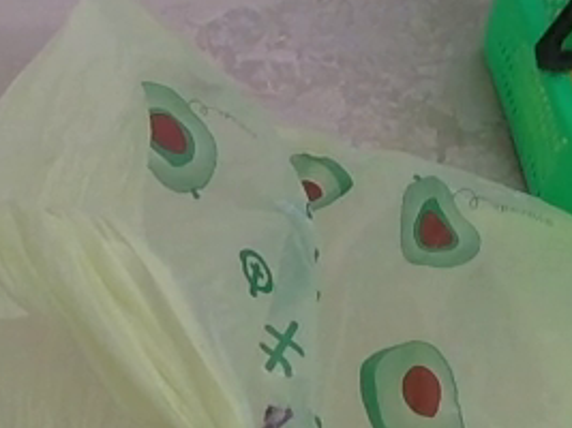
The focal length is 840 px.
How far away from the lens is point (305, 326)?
33.2 centimetres

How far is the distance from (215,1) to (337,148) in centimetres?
16.6

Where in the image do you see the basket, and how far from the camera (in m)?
[562, 123], 0.427 m

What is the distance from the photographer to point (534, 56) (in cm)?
43.2

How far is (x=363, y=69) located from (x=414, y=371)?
0.25 meters

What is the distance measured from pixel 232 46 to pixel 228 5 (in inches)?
1.53

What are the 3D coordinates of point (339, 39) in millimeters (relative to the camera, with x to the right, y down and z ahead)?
(35, -116, 557)

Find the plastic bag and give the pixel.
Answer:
(198, 313)

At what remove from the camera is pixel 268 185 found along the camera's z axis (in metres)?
0.36

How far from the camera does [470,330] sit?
379 millimetres

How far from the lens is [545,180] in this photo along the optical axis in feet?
1.53

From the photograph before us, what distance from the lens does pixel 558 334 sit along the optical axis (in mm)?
398

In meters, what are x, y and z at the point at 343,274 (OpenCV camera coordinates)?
(0.026, 0.028, 0.387)

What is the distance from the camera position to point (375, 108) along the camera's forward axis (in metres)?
0.53

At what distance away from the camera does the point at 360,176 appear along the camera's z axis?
42.9cm
